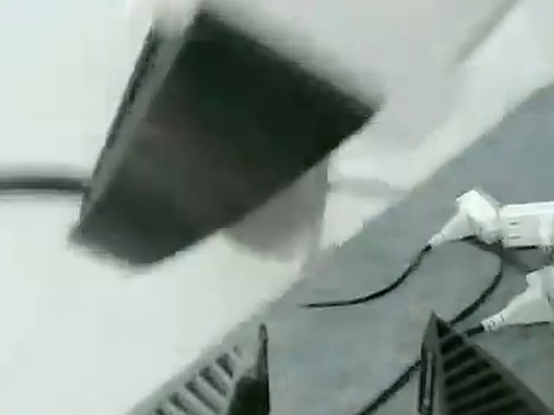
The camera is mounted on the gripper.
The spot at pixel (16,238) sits 19.3 inches from the camera.
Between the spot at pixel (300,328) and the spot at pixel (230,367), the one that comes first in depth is the spot at pixel (230,367).
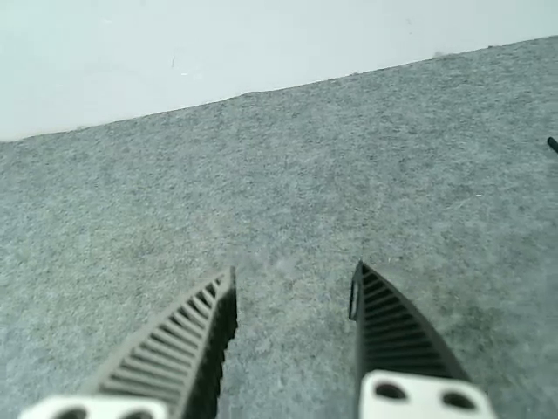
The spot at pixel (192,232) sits 11.2 inches from the camera.
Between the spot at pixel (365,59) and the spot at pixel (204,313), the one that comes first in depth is the spot at pixel (204,313).
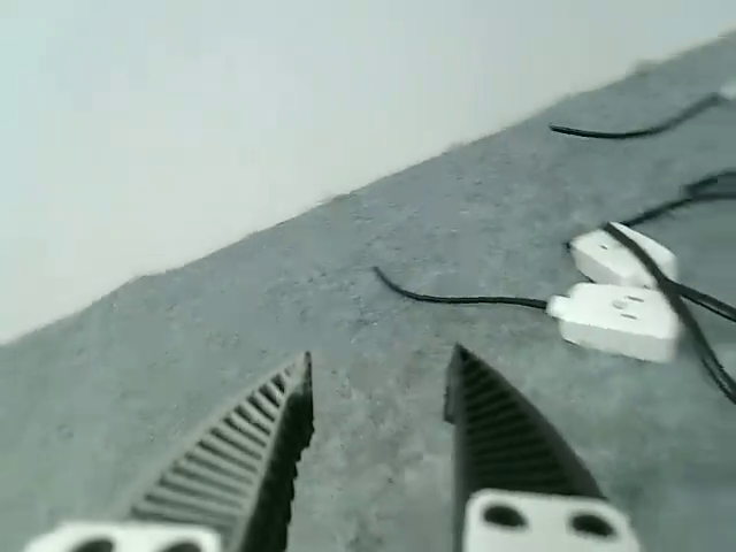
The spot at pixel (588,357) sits 9.8 inches from the camera.
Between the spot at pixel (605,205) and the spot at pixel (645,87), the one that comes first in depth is the spot at pixel (605,205).
